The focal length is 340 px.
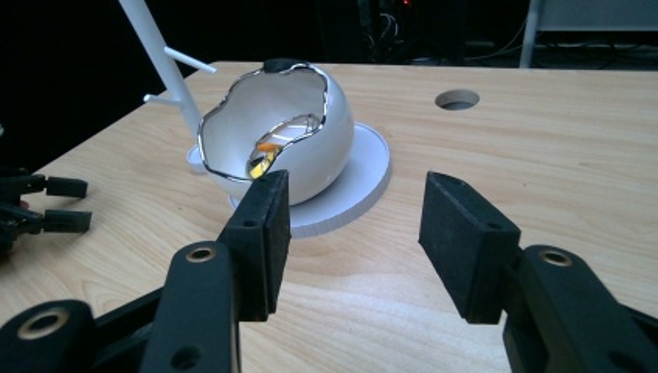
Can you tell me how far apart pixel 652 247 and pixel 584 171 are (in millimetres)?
78

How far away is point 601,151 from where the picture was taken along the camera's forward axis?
0.288m

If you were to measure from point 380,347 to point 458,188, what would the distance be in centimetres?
15.7

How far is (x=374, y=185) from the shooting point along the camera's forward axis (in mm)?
300

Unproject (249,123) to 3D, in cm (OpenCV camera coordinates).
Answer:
(-8.1, -6.4, 34.4)

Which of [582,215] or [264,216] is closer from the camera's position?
[264,216]

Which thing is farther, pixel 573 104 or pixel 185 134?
pixel 185 134

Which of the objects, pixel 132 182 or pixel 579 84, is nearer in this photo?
pixel 579 84

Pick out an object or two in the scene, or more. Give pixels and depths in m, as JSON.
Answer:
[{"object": "bowl", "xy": [272, 140], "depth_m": 0.342}]

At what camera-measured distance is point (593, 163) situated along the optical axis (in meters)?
0.280

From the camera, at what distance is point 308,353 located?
21.8cm

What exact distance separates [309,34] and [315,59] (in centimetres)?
11.7

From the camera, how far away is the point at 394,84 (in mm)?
460

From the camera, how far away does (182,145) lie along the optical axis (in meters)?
0.471

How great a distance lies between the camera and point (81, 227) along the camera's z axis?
364 mm

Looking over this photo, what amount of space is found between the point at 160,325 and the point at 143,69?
1.186 meters

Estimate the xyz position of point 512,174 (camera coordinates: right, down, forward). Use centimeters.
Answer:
(16.0, -1.0, 29.2)

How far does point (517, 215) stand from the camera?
260mm
